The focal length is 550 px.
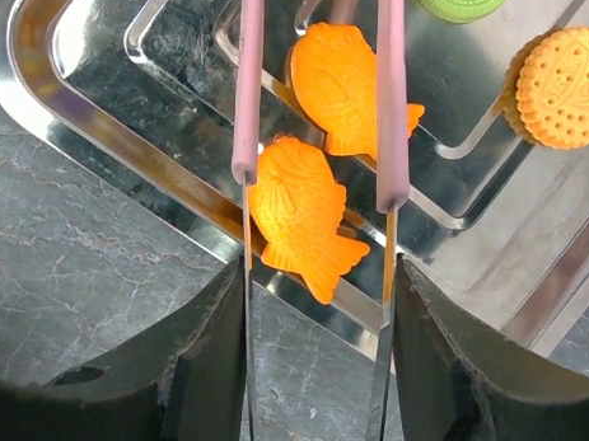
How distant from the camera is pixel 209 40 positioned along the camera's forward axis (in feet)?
0.671

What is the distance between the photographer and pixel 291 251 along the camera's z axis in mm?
205

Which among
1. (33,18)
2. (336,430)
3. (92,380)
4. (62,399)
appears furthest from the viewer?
(336,430)

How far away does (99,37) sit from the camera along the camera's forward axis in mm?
201

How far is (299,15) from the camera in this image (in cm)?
20.6

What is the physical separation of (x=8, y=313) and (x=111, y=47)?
0.358 feet

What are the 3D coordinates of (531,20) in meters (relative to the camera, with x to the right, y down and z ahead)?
(0.096, -0.081, 0.215)

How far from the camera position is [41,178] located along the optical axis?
21.0cm

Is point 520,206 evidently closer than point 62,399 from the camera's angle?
No

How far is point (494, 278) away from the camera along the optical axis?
0.781 feet

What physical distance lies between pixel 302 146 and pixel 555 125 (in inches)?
4.07

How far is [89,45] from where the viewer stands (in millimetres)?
201

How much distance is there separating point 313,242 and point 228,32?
0.276ft

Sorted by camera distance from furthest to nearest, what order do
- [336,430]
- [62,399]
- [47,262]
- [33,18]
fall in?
[336,430] > [47,262] > [33,18] > [62,399]

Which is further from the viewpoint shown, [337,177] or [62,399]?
[337,177]

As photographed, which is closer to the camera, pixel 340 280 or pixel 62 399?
pixel 62 399

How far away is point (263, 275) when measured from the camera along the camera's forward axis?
21.4cm

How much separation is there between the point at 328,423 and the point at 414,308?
0.158m

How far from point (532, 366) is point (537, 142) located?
0.570ft

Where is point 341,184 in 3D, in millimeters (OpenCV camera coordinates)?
(19, -14, 221)

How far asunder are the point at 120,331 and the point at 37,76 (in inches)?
3.98

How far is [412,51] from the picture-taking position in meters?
0.213

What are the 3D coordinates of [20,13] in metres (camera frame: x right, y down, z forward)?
(-0.092, -0.070, 0.190)
